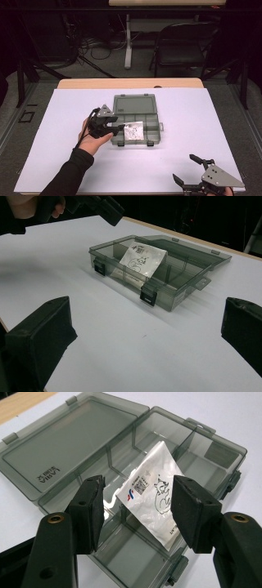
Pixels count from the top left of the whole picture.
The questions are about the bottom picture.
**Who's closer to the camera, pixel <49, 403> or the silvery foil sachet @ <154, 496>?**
the silvery foil sachet @ <154, 496>

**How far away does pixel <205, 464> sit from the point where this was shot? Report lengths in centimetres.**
around 24.5 cm

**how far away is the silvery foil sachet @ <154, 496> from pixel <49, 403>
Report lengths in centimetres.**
around 26.4 cm

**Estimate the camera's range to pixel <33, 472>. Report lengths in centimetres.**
around 21.7 cm

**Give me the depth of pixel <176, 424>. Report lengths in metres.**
around 0.236 m

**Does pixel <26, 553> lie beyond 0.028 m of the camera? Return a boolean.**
true

